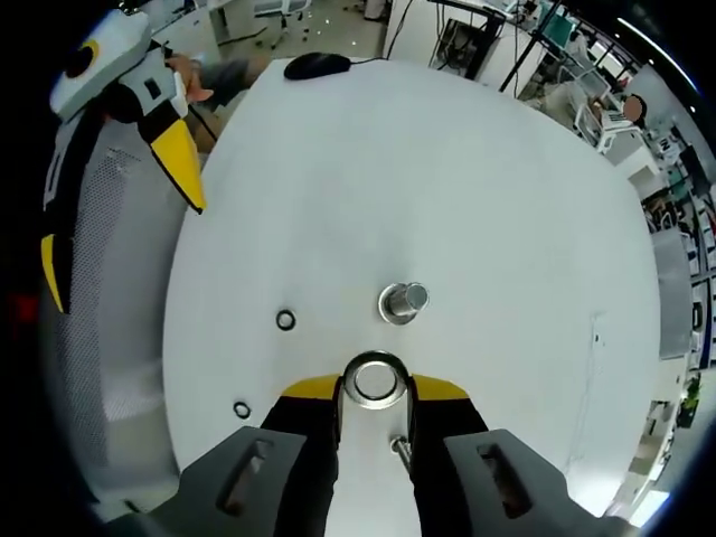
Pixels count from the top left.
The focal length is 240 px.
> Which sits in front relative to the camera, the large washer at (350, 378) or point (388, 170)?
the large washer at (350, 378)
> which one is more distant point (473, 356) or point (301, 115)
point (301, 115)
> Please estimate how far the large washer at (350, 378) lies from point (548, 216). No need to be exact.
13 in
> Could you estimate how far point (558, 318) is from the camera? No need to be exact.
9 in
